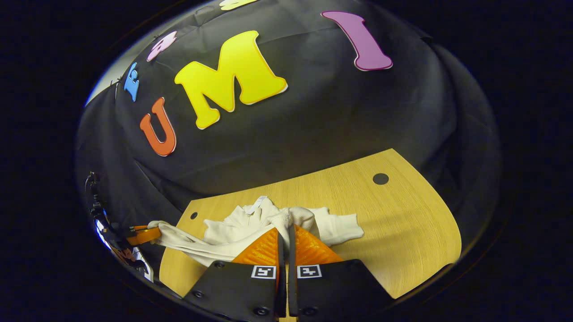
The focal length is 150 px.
Query: Point (256,178) is how far from the camera? I need it in centimeters. Number only.
Result: 62.2
Query: Is the camera more than 20cm away from point (233,240)?
Result: Yes.
Query: Estimate the real-world distance between point (291,178) and point (256,178). I need it in centimeters. Number only.
Result: 15.1
Query: How far away from the viewer does point (183,76) sit? I need it in centimeters. Number only.
Result: 34.1
Query: Does the camera see point (176,165) at a greater distance than point (184,110)?
Result: Yes.
